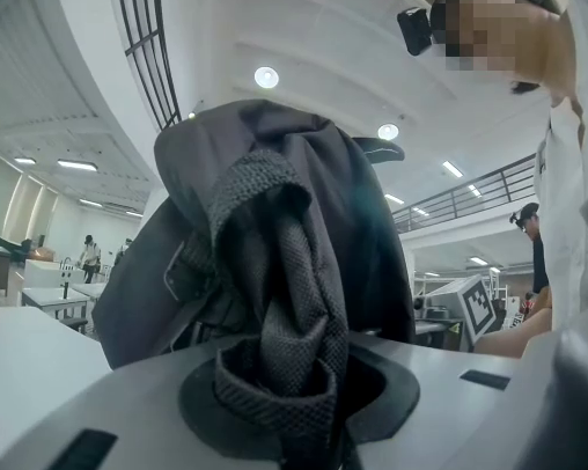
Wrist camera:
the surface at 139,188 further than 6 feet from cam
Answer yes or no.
Yes.

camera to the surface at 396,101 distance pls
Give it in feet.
10.8 feet.

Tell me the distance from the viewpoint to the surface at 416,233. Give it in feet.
12.8 feet.

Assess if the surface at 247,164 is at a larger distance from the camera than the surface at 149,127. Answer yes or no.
No.

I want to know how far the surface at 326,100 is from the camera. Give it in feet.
12.1 feet.

